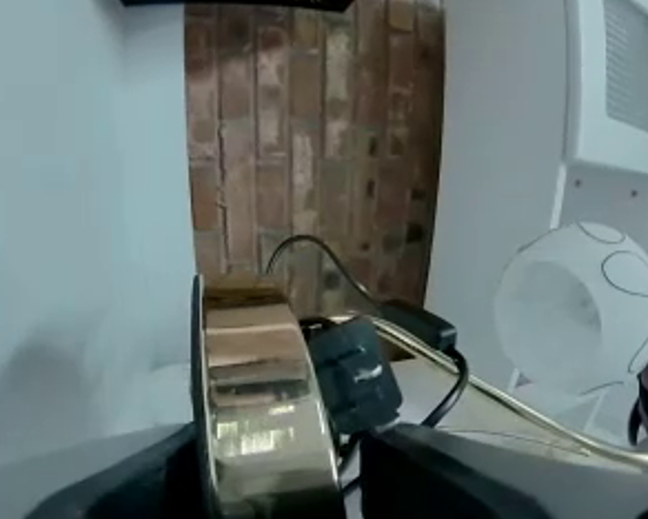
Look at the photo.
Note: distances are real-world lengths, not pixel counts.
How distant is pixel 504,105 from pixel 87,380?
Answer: 60 cm.
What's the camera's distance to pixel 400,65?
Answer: 57 cm.
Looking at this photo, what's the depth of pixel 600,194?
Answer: 57 cm.
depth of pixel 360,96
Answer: 56 cm.
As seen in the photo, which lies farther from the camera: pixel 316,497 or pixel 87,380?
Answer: Pixel 87,380.
